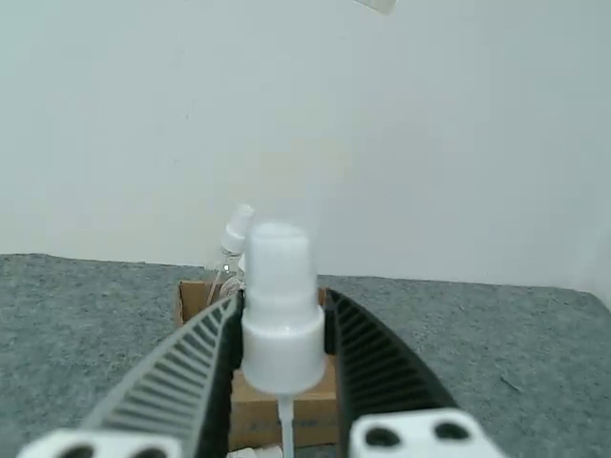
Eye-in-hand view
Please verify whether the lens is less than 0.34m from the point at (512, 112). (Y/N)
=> N
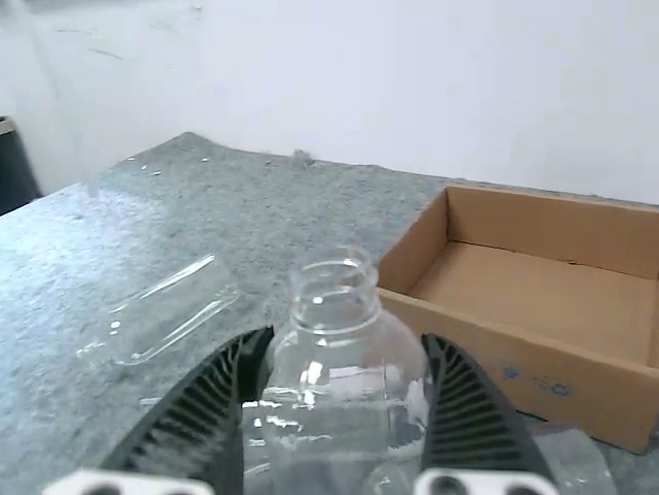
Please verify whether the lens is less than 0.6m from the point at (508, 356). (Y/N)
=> Y
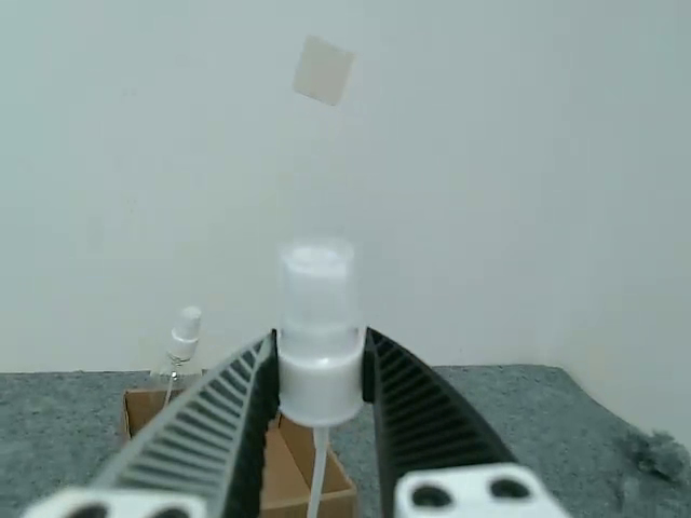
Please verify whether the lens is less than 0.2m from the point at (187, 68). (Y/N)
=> N
